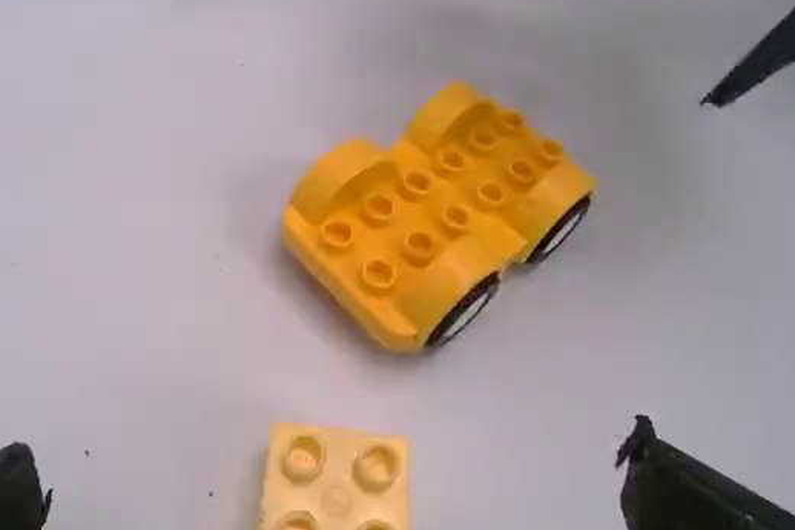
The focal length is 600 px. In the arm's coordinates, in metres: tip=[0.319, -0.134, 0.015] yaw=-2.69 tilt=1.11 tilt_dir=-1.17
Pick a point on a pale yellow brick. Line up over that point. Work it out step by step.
Pale yellow brick: pixel (333, 504)
Going straight down, the gripper lands at: (319, 526)
Error right in the picture ≈ 0.004 m
Error up in the picture ≈ 0.005 m
Picture right, in the arm's axes = (cos(yaw), sin(yaw)) = (cos(-2.69), sin(-2.69)) = (-0.900, -0.436)
Picture up, in the arm's axes = (-sin(yaw), cos(yaw)) = (0.436, -0.900)
Move = error right · picture right + error up · picture up = 0.004 · (-0.900, -0.436) + 0.005 · (0.436, -0.900) = (-0.001, -0.006) m
Target = tip + move = (0.319, -0.134) + (-0.001, -0.006) = (0.318, -0.140) m
Length of the move = √((-0.001)² + (-0.006)²) = 0.006 m
Lined up before moving (within 0.02 m)? 0.006 < 0.02, so yes
